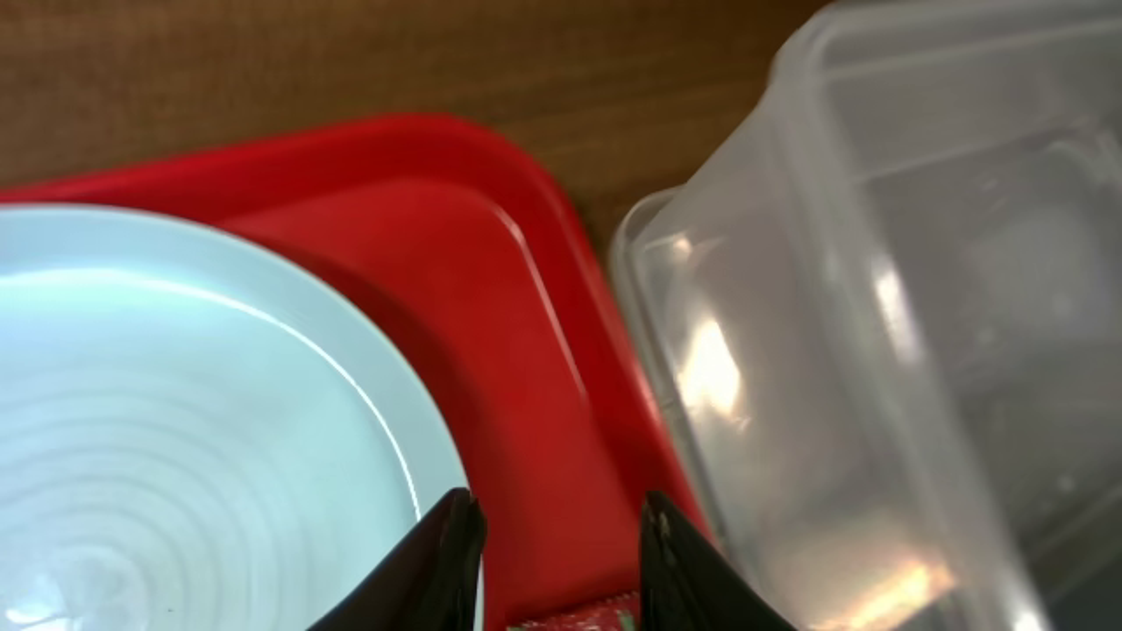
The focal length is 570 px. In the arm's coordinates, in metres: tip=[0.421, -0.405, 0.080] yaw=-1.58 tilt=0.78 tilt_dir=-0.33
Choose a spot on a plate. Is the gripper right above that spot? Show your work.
Plate: pixel (228, 449)
Where the gripper would land: (481, 502)
Gap right in the image ≈ -0.066 m
Gap up in the image ≈ 0.013 m
Image right, in the arm's axes = (cos(yaw), sin(yaw)) = (cos(-1.58), sin(-1.58)) = (-0.009, -1.000)
Image up, in the arm's axes = (-sin(yaw), cos(yaw)) = (1.000, -0.009)
Move = gap right × image right + gap up × image up = -0.066 × (-0.009, -1.000) + 0.013 × (1.000, -0.009) = (0.014, 0.066) m
Goal = tip + move = (0.421, -0.405) + (0.014, 0.066) = (0.435, -0.339) m
Distance to move = √(0.014² + 0.066²) = 0.067 m
Lined up (within 0.02 m)? 0.067 ≥ 0.02, so no
